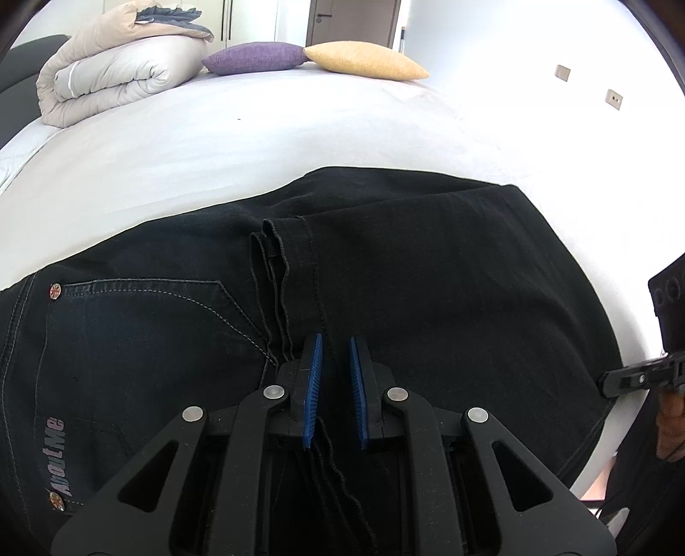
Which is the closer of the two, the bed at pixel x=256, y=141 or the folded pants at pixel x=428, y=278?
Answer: Looks like the folded pants.
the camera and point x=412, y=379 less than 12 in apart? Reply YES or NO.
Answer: YES.
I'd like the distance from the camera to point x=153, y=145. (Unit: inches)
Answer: Roughly 11.6 in from the viewpoint.
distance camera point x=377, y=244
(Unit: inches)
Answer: 6.2 in.
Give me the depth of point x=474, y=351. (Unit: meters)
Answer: 0.136 m, roughly.
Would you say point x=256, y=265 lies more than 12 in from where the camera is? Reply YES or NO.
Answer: NO.
